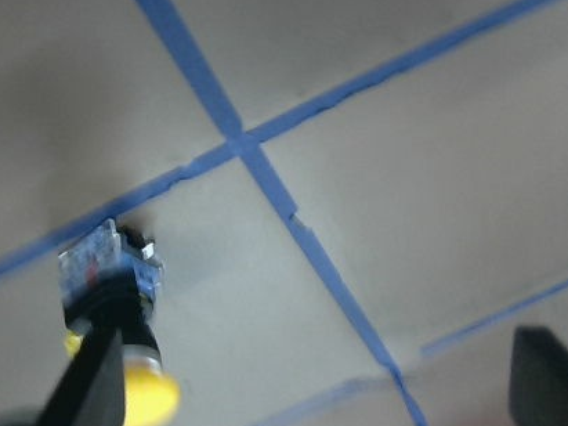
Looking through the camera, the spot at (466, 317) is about 16.6 inches away.
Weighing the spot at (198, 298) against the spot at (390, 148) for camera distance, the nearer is the spot at (390, 148).
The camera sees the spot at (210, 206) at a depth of 11.1 inches.
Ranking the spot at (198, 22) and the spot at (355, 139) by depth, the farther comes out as the spot at (355, 139).
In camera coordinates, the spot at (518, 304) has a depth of 16.9 inches.
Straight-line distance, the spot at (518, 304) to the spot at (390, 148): 7.8 inches.
